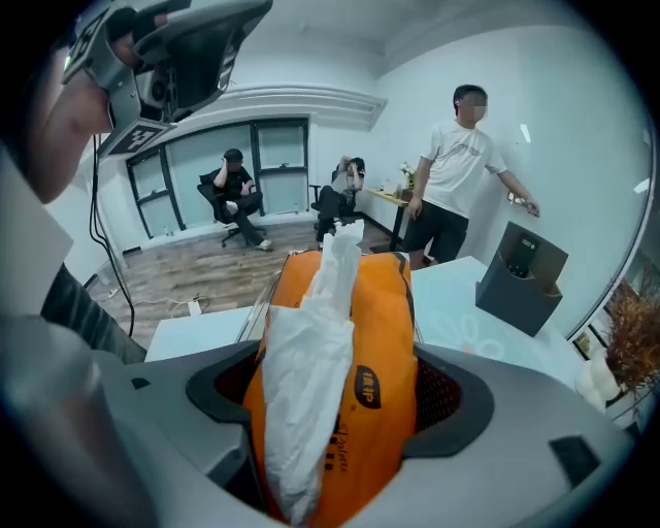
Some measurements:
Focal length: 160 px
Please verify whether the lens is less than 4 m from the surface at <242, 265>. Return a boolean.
True

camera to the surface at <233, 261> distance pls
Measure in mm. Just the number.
1749

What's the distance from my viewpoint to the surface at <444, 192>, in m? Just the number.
0.812

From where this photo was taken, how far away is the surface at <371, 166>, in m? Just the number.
2.421

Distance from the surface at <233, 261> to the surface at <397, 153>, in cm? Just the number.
261.5

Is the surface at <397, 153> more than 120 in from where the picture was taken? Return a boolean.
False

